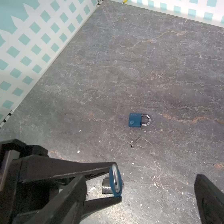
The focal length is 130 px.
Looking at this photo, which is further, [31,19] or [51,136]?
[31,19]

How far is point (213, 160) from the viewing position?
27.5cm

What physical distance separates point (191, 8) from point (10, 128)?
0.782 meters

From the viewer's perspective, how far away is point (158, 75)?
0.402 metres

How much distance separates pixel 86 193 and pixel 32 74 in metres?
0.690

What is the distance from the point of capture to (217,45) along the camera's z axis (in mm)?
351

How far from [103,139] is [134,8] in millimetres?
517

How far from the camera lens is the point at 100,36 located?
56.9 centimetres

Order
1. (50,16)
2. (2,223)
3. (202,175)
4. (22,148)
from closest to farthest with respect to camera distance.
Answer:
(202,175)
(2,223)
(22,148)
(50,16)

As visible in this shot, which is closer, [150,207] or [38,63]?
[150,207]

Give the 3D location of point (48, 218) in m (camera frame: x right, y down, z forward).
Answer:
(-0.027, 0.045, 0.069)

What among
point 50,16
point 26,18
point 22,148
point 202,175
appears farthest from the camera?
point 50,16

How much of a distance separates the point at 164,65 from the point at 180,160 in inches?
10.81

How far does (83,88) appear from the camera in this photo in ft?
1.680

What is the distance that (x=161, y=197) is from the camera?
0.989ft

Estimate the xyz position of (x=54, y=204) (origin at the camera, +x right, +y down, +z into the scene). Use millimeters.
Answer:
(-28, 44, 77)

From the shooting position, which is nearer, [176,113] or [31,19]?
[176,113]

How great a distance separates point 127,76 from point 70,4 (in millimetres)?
457

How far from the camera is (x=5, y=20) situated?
21.30 inches

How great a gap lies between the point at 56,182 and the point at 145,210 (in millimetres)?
252

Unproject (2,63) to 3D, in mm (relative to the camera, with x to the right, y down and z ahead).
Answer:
(-393, -170, 591)

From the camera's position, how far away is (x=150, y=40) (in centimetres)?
46.0

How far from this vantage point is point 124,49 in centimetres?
49.3
